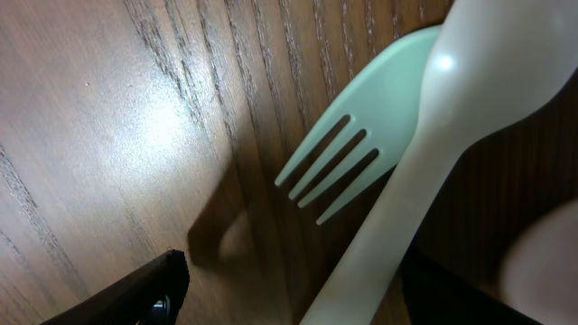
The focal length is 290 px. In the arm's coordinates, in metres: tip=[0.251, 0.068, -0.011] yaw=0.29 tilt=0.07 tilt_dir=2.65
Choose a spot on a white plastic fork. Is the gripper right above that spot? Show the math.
White plastic fork: at (377, 99)
Where the gripper would land: (288, 260)
Offset right in the image ~ 0.022 m
Offset up in the image ~ 0.054 m
Image right, in the arm's axes = (cos(yaw), sin(yaw)) = (cos(0.29), sin(0.29)) = (0.958, 0.286)
Image up, in the arm's axes = (-sin(yaw), cos(yaw)) = (-0.286, 0.958)
Move = offset right * image right + offset up * image up = 0.022 * (0.958, 0.286) + 0.054 * (-0.286, 0.958) = (0.006, 0.058) m
New position = tip + move = (0.251, 0.068) + (0.006, 0.058) = (0.257, 0.126) m
Length of the move = sqrt(0.006**2 + 0.058**2) = 0.058 m
Lined up (within 0.02 m)? 0.058 >= 0.02, so no
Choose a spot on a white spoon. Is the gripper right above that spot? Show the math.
White spoon: at (502, 62)
Where the gripper would land: (288, 260)
Offset right in the image ~ 0.048 m
Offset up in the image ~ 0.064 m
Image right, in the arm's axes = (cos(yaw), sin(yaw)) = (cos(0.29), sin(0.29)) = (0.958, 0.286)
Image up, in the arm's axes = (-sin(yaw), cos(yaw)) = (-0.286, 0.958)
Move = offset right * image right + offset up * image up = 0.048 * (0.958, 0.286) + 0.064 * (-0.286, 0.958) = (0.028, 0.075) m
New position = tip + move = (0.251, 0.068) + (0.028, 0.075) = (0.279, 0.143) m
Length of the move = sqrt(0.028**2 + 0.075**2) = 0.080 m
Lined up (within 0.02 m)? 0.080 >= 0.02, so no
